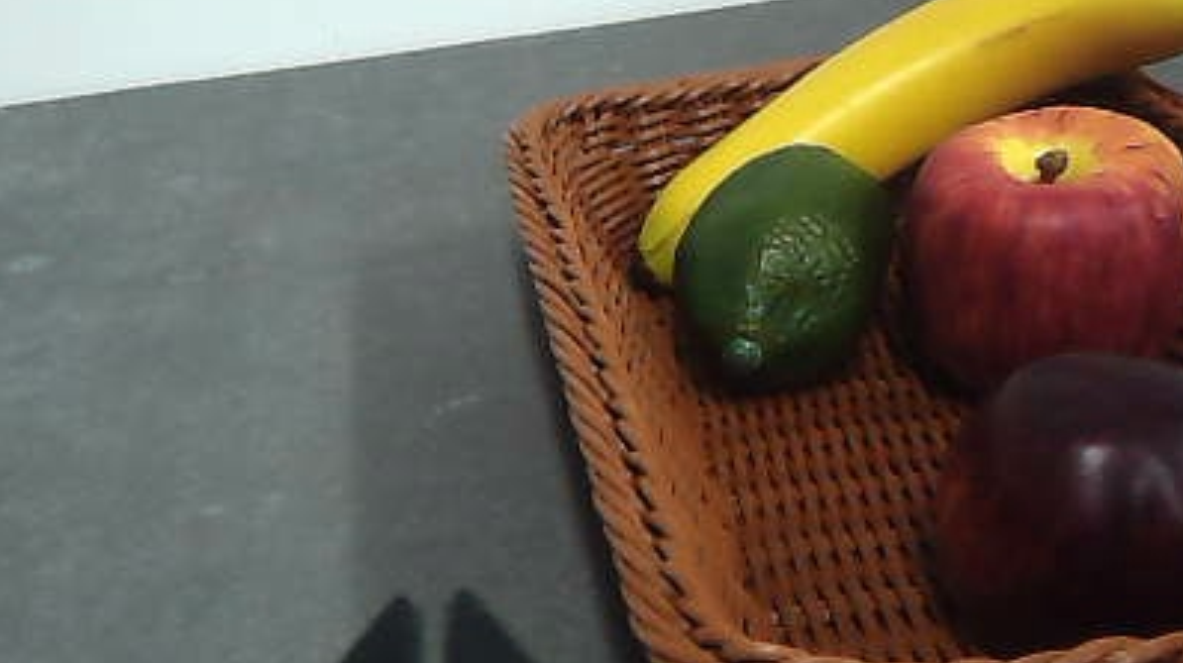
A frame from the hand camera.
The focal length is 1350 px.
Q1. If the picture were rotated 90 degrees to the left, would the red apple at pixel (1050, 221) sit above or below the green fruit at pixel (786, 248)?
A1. above

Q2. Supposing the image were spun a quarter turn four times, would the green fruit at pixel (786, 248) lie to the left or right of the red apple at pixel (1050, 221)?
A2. left

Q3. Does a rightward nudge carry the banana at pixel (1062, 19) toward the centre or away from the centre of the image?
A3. away from the centre

